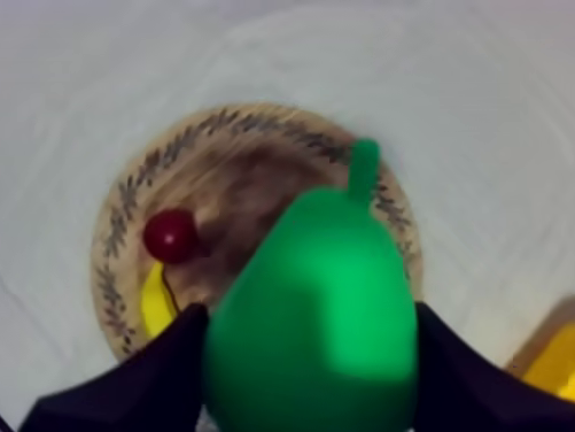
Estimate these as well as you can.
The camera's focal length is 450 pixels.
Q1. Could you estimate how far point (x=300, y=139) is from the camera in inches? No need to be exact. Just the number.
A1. 16

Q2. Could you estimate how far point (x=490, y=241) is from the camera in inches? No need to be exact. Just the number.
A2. 16

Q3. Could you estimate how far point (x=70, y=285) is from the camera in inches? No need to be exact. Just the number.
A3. 15

